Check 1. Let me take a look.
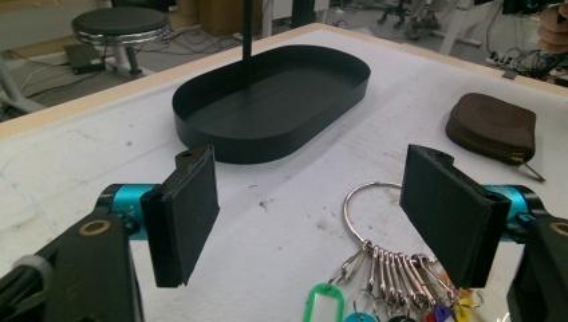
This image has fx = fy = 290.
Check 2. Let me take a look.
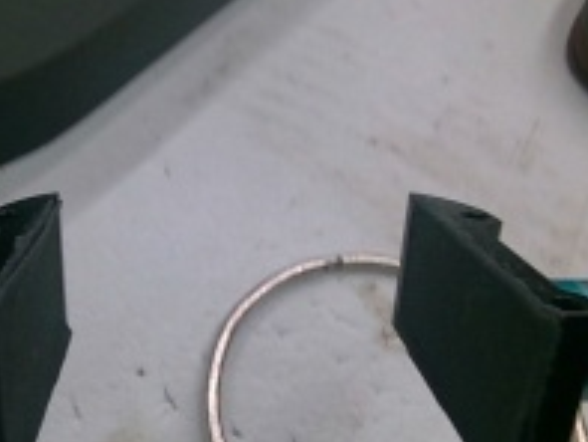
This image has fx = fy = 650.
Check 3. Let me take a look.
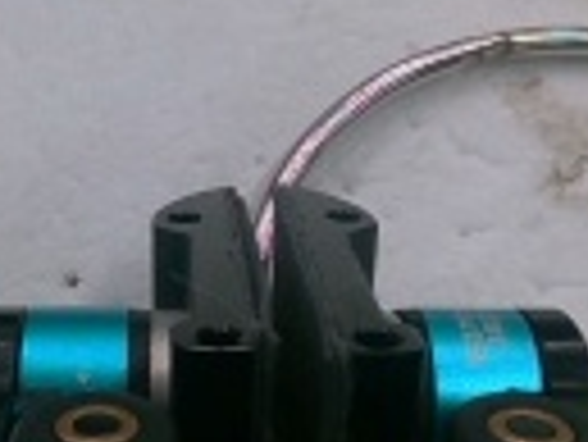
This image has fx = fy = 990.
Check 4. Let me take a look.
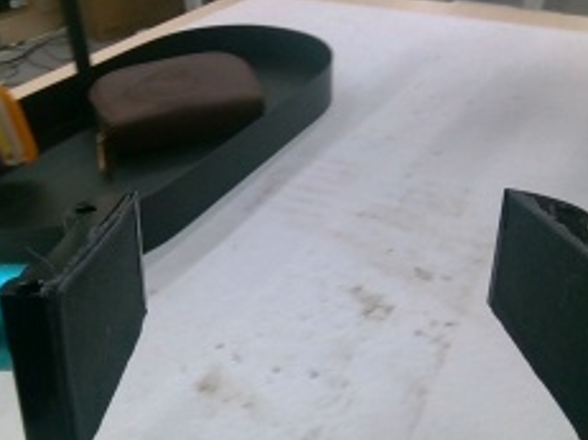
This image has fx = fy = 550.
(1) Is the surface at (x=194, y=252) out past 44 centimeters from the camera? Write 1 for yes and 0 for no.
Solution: 0
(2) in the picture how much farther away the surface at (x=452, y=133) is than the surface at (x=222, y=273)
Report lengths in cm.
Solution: 10.4 centimeters
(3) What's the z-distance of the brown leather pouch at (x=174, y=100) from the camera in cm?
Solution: 34.2 centimeters
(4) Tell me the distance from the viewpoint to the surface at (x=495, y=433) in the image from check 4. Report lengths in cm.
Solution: 18.3 centimeters
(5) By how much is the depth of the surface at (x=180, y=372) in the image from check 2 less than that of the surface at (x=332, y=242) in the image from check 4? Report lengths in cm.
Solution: 12.2 centimeters
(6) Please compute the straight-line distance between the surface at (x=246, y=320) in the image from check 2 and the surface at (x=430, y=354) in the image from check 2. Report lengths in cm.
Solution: 6.6 centimeters
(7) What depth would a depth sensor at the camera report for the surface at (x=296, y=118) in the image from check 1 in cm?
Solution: 34.7 centimeters
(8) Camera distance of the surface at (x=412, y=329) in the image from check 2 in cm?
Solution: 10.7 centimeters
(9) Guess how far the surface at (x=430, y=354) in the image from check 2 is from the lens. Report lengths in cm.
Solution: 10.1 centimeters
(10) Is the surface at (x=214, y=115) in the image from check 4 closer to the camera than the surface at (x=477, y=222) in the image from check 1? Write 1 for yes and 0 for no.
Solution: 0
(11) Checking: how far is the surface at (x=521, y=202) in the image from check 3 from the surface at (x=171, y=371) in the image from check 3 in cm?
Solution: 6.4 centimeters
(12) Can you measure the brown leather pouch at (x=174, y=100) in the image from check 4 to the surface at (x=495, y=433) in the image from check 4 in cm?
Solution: 25.7 centimeters
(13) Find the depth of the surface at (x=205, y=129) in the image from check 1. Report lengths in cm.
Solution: 31.2 centimeters
